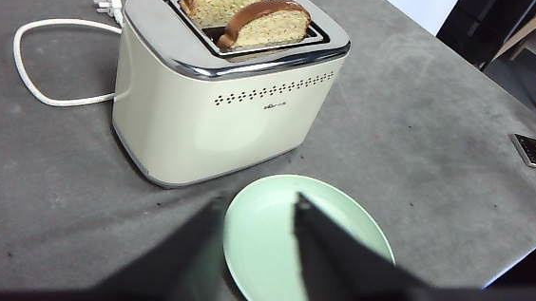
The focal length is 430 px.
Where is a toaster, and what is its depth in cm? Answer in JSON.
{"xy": [203, 111], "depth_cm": 41.1}
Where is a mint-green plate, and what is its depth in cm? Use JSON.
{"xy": [260, 247], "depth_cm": 47.3}
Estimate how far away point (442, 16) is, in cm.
172.2
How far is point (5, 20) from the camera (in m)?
0.640
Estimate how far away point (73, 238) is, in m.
0.425
